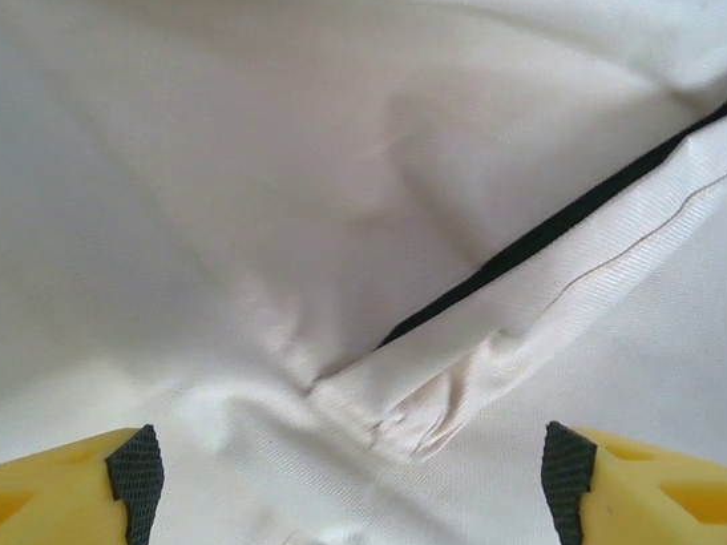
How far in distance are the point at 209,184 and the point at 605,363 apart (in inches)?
4.80

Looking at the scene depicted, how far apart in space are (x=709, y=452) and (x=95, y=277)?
0.18 metres

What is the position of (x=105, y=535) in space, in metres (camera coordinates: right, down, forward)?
(-0.038, 0.038, 0.075)

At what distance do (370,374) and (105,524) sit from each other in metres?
0.06

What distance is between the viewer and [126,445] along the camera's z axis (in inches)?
3.22

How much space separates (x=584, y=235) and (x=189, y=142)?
93 mm

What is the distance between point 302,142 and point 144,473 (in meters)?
0.07

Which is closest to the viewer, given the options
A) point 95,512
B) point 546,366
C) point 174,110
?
point 95,512

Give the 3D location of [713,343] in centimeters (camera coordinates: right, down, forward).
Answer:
(10.9, 2.2, 16.7)

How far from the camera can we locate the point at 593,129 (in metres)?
0.14

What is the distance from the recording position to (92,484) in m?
0.07

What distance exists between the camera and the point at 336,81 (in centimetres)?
12.0

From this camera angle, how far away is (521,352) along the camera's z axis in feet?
0.44

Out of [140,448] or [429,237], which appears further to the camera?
[429,237]

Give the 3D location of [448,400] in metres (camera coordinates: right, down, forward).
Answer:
(0.021, 0.032, 0.131)

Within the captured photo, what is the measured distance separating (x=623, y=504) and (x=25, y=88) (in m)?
0.13

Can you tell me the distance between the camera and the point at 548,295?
0.419 ft

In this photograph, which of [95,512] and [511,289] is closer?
[95,512]

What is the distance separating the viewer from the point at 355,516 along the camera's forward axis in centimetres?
12.8

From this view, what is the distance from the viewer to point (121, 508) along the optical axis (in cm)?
8.0

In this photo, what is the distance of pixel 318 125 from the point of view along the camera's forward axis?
0.391 feet

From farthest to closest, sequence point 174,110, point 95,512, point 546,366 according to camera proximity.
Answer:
point 546,366 > point 174,110 > point 95,512
